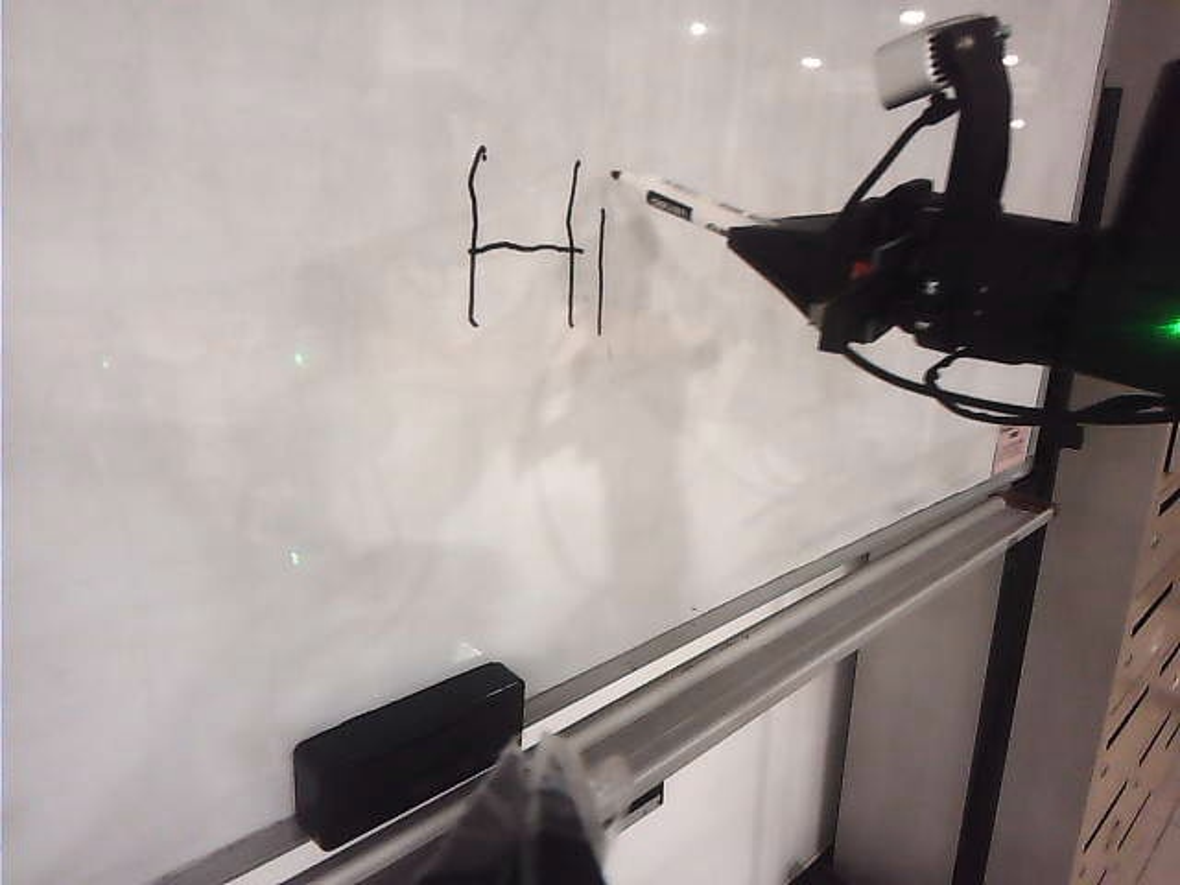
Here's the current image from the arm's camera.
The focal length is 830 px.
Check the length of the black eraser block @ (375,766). 12.8 cm
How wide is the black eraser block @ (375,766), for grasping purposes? 5.4 cm
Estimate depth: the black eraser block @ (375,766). 41.5 cm
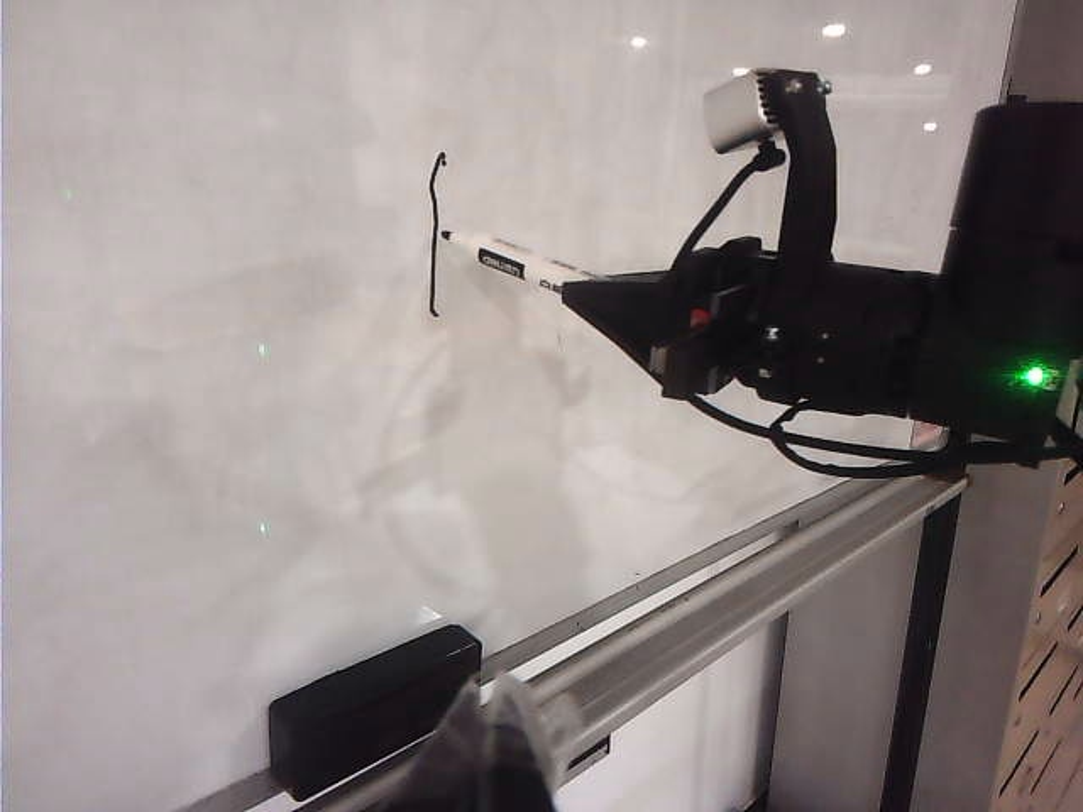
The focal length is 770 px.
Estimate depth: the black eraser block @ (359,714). 42.0 cm
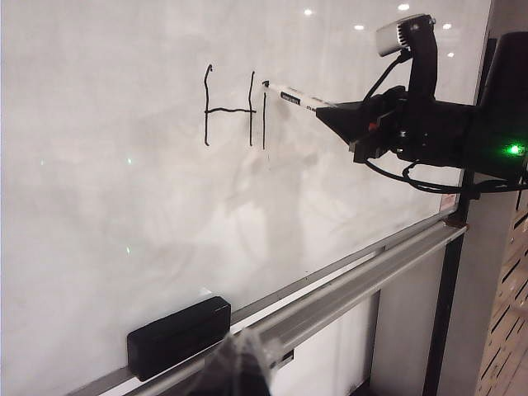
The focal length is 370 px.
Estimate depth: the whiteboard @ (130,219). 37.5 cm
